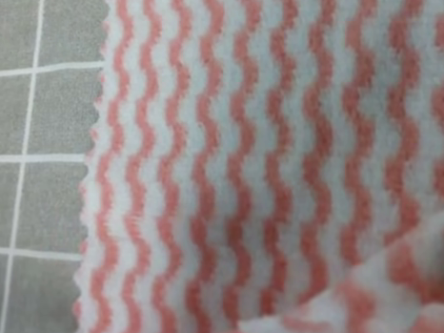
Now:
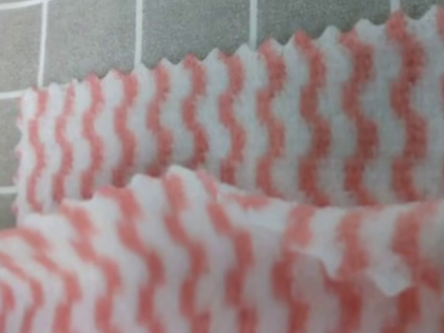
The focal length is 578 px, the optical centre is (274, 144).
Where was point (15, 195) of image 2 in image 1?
[101, 68]
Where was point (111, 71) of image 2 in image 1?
out of view
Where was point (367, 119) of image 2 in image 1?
out of view
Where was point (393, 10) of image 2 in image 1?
out of view
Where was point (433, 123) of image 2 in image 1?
out of view
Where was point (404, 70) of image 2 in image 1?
out of view
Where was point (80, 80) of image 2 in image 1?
out of view
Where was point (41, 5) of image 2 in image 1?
out of view
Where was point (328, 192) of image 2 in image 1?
[420, 48]
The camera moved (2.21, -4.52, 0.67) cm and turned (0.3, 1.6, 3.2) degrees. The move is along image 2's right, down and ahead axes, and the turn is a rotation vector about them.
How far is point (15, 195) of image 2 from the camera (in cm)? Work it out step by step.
Match in image 1: (101, 68)
Lens distortion: small
Corrected for the turn = (101, 68) rotated by (-0.3, -1.6, -3.2) degrees = (79, 81)
Disparity in y = 81 - 195 = -114 px
Pixels from centre = 81 - 144 = -63 px
Depth = (focal length × move down - pixels from centre × move ahead) / disparity = (578 × (-4.52) - (-63) × 0.67) / (-114) = (-2612.56 - (-42.21)) / (-114) = -2570.35 / (-114) = 22.5 cm
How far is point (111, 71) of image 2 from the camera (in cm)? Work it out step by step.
Match in image 1: out of view, so can't triangulate
Estimated depth ≈ 21.5 cm
